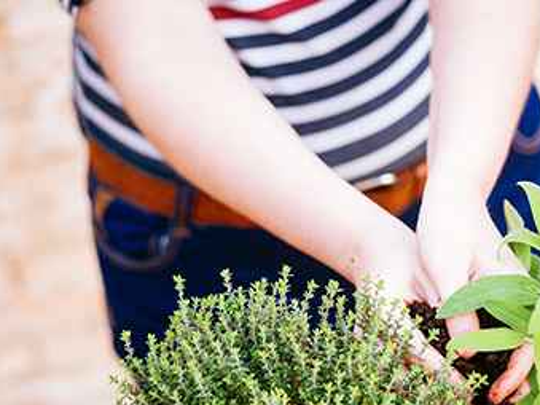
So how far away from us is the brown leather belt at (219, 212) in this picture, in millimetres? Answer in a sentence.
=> The camera sees the brown leather belt at (219, 212) at a depth of 1095 mm.
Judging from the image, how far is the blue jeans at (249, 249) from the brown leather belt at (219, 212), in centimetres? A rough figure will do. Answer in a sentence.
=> Measured in 3D, the distance from the blue jeans at (249, 249) to the brown leather belt at (219, 212) is 5 cm.
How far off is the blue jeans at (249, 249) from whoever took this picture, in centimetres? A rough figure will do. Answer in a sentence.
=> Looking through the camera, the blue jeans at (249, 249) is about 112 cm away.
